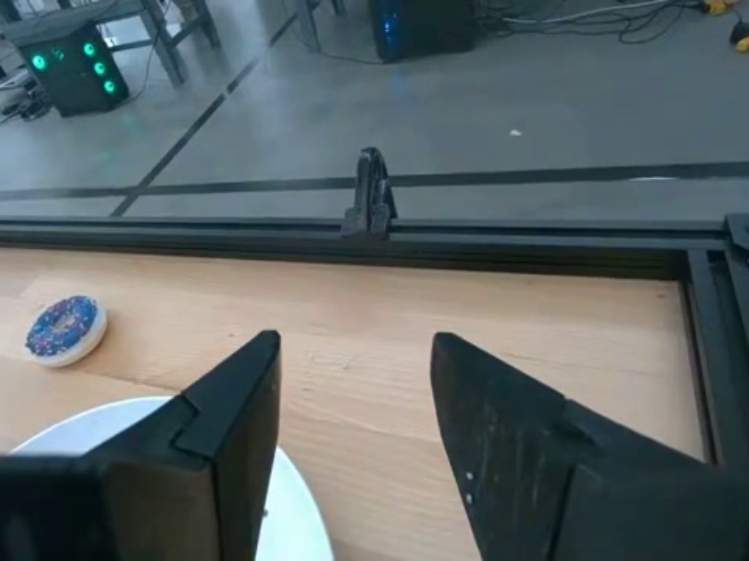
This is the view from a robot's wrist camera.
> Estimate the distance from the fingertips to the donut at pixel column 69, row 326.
around 0.254 meters
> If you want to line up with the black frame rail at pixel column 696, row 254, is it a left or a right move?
right
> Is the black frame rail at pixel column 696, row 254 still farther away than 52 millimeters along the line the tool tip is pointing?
yep
